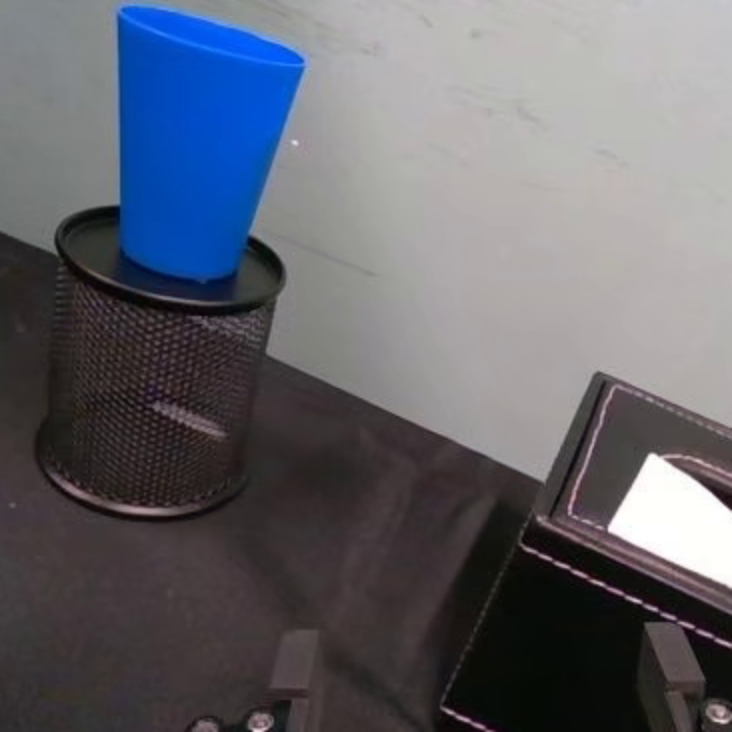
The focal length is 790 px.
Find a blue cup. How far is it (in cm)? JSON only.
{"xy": [209, 87], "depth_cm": 24.6}
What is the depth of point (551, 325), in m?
0.71
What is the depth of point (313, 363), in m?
0.81
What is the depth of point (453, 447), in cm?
43.1
